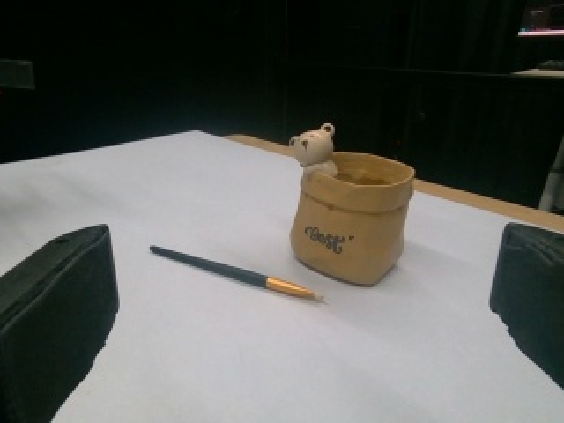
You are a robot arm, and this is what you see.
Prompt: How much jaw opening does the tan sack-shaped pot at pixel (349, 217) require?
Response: around 73 millimetres

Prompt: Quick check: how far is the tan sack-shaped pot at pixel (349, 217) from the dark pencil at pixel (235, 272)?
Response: around 92 millimetres

